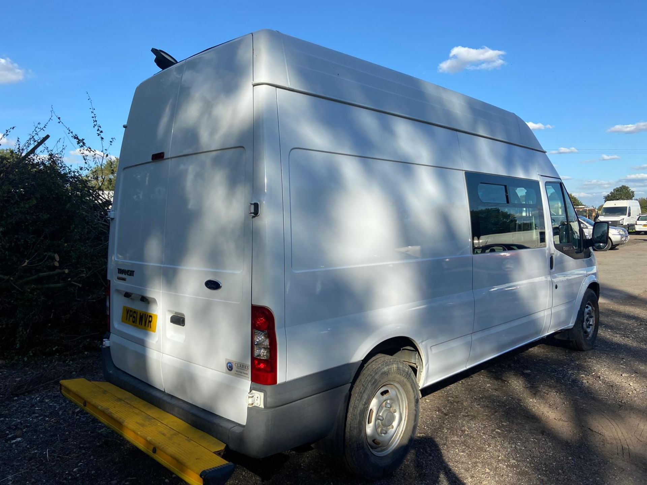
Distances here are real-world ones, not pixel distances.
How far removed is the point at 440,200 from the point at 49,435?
3760 millimetres

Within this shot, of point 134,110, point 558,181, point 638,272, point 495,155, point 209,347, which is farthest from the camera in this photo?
point 638,272

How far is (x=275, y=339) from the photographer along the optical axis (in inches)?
104

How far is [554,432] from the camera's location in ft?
13.5

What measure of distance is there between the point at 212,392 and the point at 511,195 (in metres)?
3.50

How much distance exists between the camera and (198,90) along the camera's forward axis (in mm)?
3207

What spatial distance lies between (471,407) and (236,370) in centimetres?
278

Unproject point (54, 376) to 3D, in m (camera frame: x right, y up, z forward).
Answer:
(-2.91, -1.44, 5.18)

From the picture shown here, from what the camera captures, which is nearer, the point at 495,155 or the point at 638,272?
the point at 495,155

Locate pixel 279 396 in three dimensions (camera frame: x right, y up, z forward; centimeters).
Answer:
(-25, -86, 268)

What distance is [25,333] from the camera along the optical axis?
5.44 metres

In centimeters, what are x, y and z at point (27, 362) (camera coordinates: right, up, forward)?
(-341, -138, 552)

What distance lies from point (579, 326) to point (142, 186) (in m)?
5.51

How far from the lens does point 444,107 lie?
164 inches

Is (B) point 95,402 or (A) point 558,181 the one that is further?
(A) point 558,181

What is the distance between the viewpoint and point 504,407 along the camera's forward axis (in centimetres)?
462

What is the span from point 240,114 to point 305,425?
6.23 ft

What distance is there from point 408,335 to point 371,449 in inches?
33.0

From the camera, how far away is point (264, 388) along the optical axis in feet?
8.76

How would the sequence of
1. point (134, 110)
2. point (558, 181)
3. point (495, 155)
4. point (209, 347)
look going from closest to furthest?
point (209, 347), point (134, 110), point (495, 155), point (558, 181)

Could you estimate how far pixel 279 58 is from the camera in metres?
2.89

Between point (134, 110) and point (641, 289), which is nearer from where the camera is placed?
point (134, 110)

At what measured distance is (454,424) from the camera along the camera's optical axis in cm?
424
